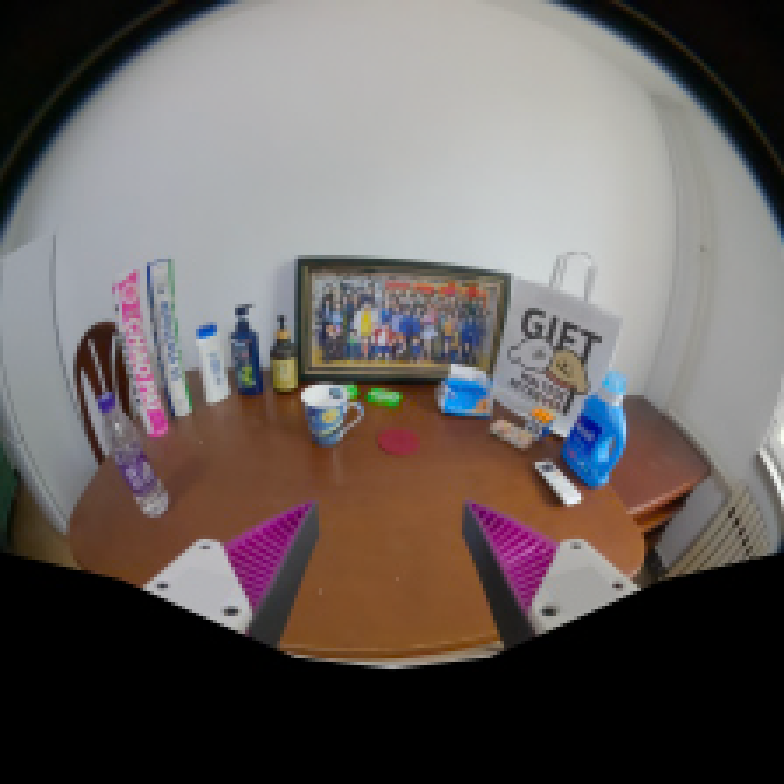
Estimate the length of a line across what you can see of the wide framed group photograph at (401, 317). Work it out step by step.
Real size ≈ 32.3 cm
Edges: (400, 378), (403, 263)
Size in pixels = √((403 - 400)² + (378 - 263)²) = 115 px
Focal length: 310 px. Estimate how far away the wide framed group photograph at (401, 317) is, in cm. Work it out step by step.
Distance = focal length × real size / size in pixels = 310 × 32.3 / 115 = 87.1 cm
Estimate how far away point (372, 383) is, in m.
0.870
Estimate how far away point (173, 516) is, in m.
0.390
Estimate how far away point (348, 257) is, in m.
0.733
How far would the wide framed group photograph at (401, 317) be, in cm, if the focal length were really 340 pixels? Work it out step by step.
Distance = focal length × real size / size in pixels = 340 × 32.3 / 115 = 95.5 cm
